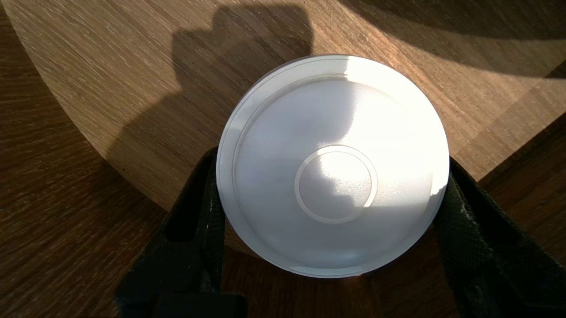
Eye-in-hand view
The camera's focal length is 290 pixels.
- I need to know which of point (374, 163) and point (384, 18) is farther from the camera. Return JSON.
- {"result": "point (384, 18)"}
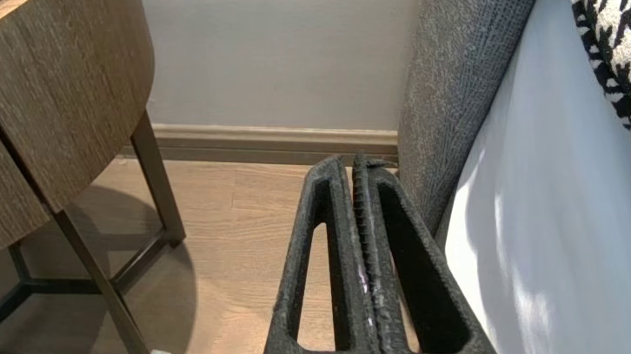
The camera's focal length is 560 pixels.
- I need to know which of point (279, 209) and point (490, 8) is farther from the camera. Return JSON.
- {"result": "point (279, 209)"}
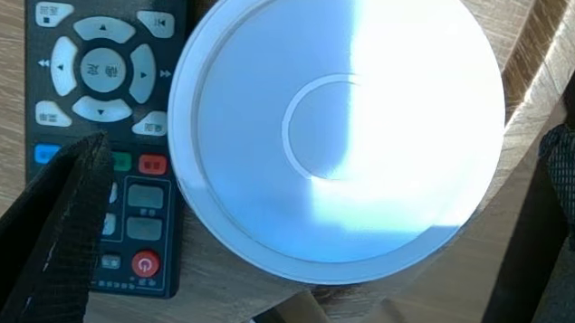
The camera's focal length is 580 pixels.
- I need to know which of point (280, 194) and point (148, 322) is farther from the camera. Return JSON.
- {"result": "point (148, 322)"}
